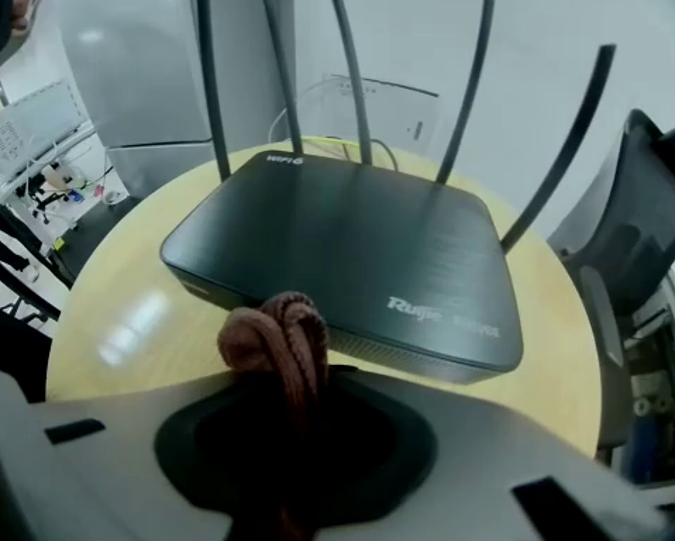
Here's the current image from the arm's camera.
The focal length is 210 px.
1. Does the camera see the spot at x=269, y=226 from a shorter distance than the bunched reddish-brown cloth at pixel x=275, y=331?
no
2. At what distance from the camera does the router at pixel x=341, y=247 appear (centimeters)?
13.3 centimeters
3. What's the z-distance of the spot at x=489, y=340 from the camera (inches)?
4.2 inches
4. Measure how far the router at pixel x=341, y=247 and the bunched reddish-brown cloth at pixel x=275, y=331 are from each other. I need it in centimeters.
6.7 centimeters
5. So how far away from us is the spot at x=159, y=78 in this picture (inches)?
9.9 inches
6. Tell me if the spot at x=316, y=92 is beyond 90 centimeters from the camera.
no
